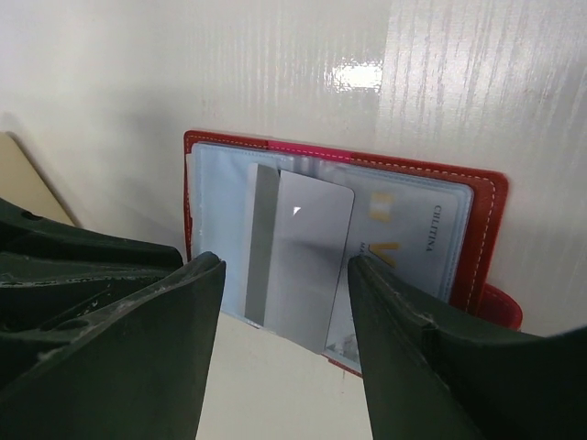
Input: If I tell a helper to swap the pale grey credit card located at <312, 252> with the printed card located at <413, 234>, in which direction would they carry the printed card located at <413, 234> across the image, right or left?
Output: left
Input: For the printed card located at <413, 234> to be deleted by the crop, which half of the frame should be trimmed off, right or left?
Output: right
